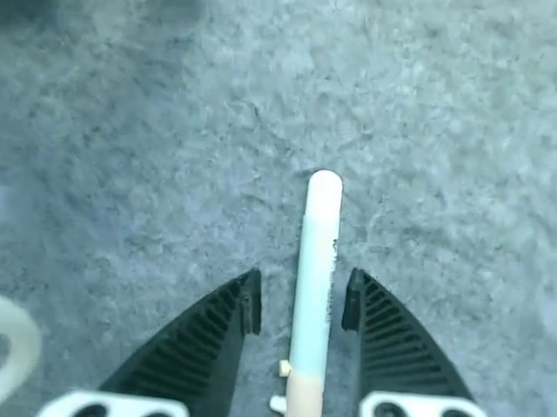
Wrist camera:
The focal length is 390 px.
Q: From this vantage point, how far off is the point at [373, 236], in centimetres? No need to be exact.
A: 13 centimetres
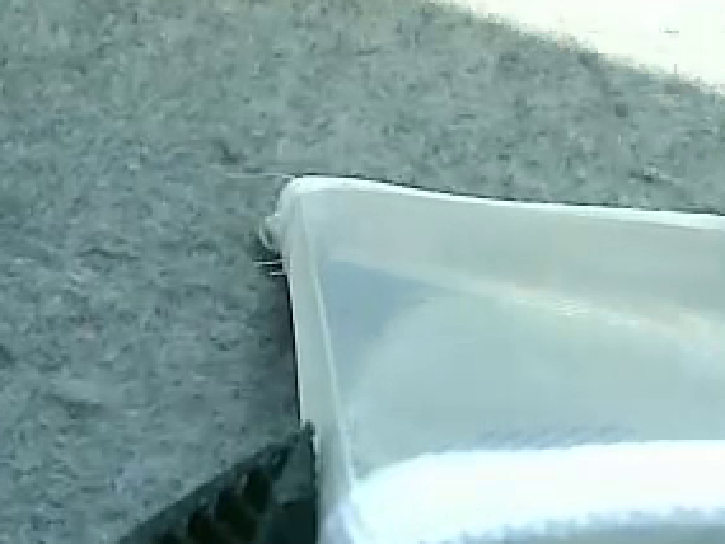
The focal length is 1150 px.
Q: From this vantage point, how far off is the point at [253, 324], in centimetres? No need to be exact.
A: 29 centimetres
